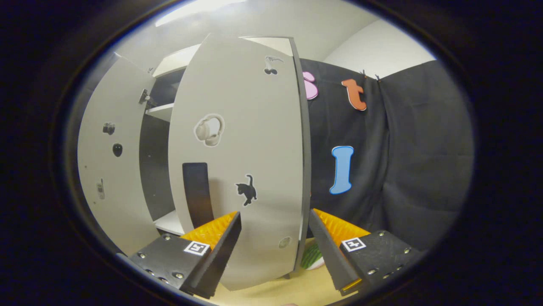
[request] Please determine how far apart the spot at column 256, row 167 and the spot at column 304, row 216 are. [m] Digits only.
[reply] 0.193
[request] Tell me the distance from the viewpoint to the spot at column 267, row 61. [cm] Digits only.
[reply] 23.3
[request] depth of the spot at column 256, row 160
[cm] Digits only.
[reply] 22.6
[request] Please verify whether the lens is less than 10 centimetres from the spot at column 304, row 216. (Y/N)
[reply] N.
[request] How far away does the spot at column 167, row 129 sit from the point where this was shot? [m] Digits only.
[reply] 0.436
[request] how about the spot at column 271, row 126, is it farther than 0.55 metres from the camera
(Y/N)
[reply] N.
